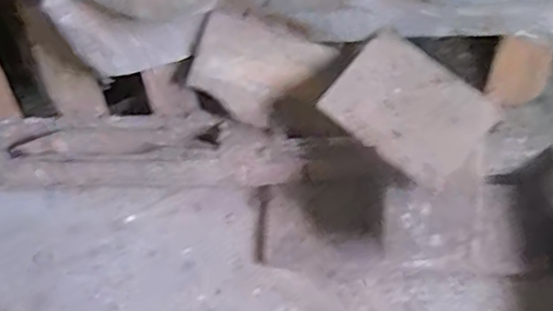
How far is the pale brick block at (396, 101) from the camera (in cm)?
103.2
